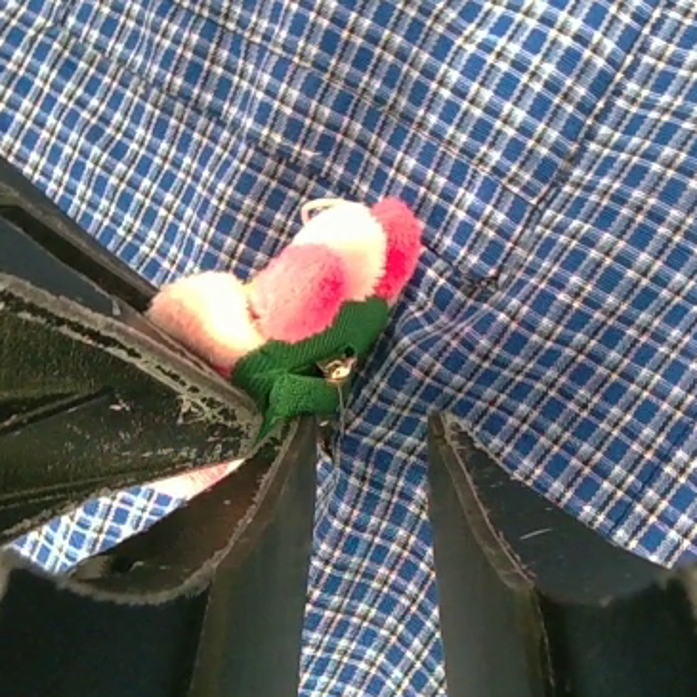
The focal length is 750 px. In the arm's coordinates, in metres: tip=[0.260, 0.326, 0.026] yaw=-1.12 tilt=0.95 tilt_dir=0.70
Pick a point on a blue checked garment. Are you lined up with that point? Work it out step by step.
Blue checked garment: at (648, 102)
Where the gripper would land if it went straight down: (369, 430)
Gap right in the image ≈ 0.052 m
Gap up in the image ≈ 0.058 m
Image right, in the arm's axes = (cos(yaw), sin(yaw)) = (cos(-1.12), sin(-1.12)) = (0.436, -0.900)
Image up, in the arm's axes = (-sin(yaw), cos(yaw)) = (0.900, 0.436)
Move = gap right · image right + gap up · image up = 0.052 · (0.436, -0.900) + 0.058 · (0.900, 0.436) = (0.075, -0.022) m
Target = tip + move = (0.260, 0.326) + (0.075, -0.022) = (0.335, 0.304) m
Length of the move = √(0.075² + (-0.022)²) = 0.078 m
Lined up (within 0.02 m)? 0.078 ≥ 0.02, so no
